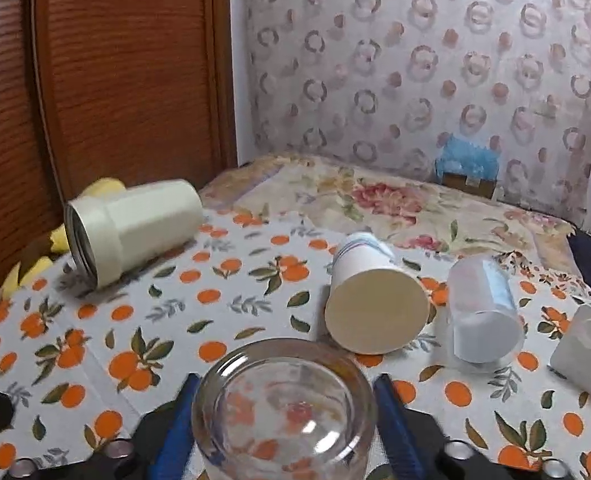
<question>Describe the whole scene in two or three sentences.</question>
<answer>Several cups lie on their sides on a table covered with a white cloth printed with orange fruit and green leaves. A gripper at the bottom of the view is at a clear cup. Behind the table are a floral-patterned surface, a pale wall with a ring pattern and a brown wooden panel.</answer>
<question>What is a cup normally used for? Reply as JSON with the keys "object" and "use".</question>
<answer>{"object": "cup", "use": "holding drinks"}</answer>
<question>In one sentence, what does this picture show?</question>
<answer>It shows a robot gripper's view of cups lying on a patterned tablecloth, with one clear cup right at the gripper.</answer>
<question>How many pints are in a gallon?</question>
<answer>Eight pints.</answer>
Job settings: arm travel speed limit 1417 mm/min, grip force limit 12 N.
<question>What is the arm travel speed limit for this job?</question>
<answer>The arm travel speed limit is 1417 mm/min.</answer>
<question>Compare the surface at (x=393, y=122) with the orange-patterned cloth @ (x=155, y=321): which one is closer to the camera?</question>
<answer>The orange-patterned cloth @ (x=155, y=321)</answer>
